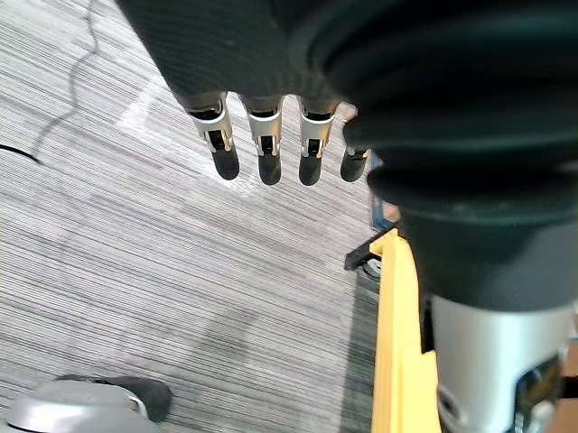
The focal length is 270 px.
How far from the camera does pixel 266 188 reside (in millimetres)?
753

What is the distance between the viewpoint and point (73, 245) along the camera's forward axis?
0.508m

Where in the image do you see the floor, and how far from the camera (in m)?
(136, 270), 0.532 m

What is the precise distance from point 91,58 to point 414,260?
3.142 ft

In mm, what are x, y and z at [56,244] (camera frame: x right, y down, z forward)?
(-439, 36, 499)

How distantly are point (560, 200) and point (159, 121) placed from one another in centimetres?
81.8

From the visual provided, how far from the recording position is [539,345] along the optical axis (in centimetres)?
5.1

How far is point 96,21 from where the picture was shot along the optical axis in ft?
2.534

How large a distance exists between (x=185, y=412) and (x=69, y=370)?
0.643 feet

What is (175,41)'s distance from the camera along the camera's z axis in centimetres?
6.2

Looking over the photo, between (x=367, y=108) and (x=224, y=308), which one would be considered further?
(x=224, y=308)

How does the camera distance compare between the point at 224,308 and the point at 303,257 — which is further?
the point at 303,257

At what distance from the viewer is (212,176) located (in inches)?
27.47

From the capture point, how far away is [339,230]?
2.604 ft

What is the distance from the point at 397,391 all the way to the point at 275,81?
19.91 inches

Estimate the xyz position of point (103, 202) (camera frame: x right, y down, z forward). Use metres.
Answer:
(-0.397, -0.045, 0.563)

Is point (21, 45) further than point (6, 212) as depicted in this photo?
Yes

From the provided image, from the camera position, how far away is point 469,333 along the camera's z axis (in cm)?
5.6
